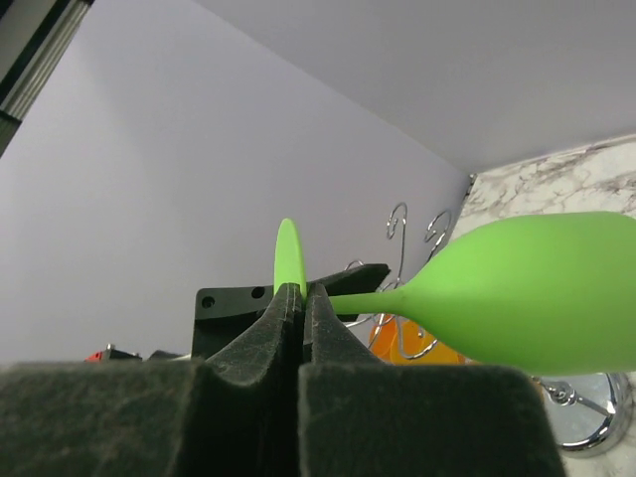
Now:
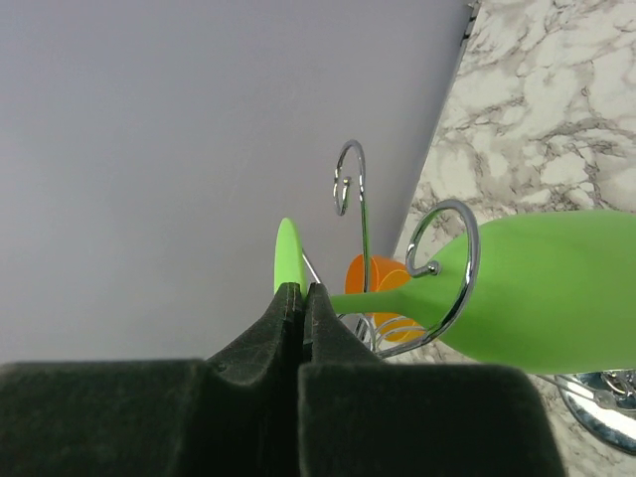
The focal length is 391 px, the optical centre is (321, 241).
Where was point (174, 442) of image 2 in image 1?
on the gripper
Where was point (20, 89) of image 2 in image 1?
[182, 175]
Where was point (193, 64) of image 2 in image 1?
[287, 179]
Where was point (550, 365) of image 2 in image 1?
moved
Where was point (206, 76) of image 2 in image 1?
[293, 188]
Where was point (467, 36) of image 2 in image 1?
[468, 194]
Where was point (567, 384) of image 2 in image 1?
hidden
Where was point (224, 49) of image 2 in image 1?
[308, 174]
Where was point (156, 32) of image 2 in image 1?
[270, 157]
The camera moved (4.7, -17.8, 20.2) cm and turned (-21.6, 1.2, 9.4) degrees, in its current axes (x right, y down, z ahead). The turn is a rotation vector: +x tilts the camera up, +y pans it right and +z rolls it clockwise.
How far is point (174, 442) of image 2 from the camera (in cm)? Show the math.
Same point in image 1: it moves with the camera, so can't triangulate
Depth ≈ 3.0 cm
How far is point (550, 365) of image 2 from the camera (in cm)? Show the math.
Same point in image 1: it moved, so can't triangulate
Depth ≈ 16.7 cm
